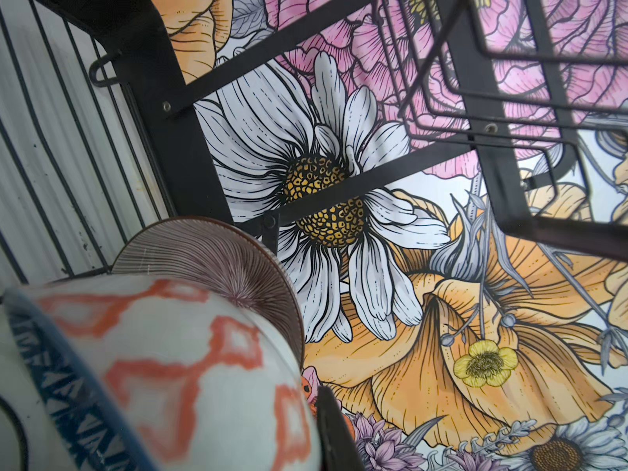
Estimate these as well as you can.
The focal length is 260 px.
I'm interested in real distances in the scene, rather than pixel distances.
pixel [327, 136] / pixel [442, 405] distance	328 millimeters
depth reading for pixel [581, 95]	259 millimeters
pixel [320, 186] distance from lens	293 millimeters
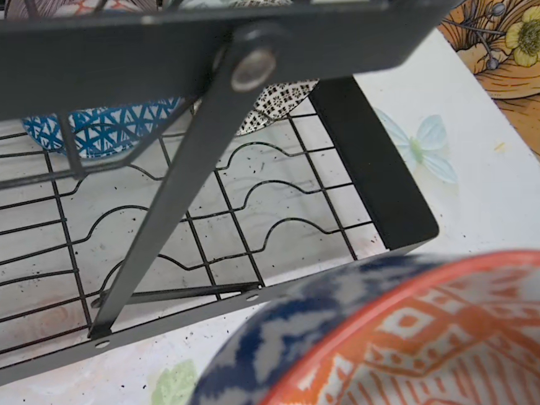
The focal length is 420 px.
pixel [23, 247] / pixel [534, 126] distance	644 millimeters
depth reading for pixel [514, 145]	572 millimeters
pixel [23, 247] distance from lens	260 millimeters
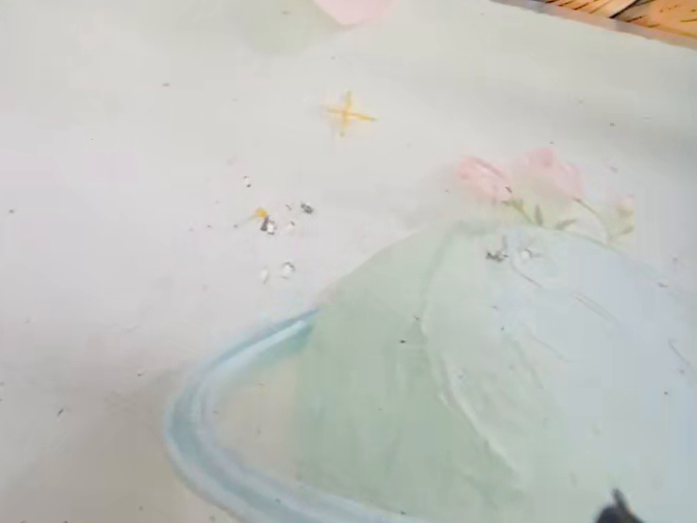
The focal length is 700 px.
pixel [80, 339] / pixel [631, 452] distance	198 millimeters
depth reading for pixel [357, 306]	281 millimeters
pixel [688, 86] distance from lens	406 millimeters
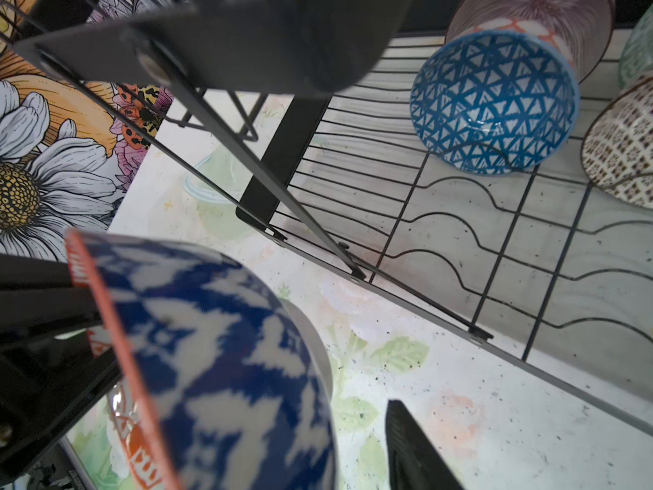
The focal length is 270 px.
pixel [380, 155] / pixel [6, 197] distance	621 millimeters
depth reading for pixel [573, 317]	205 millimeters
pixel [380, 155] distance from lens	324 millimeters
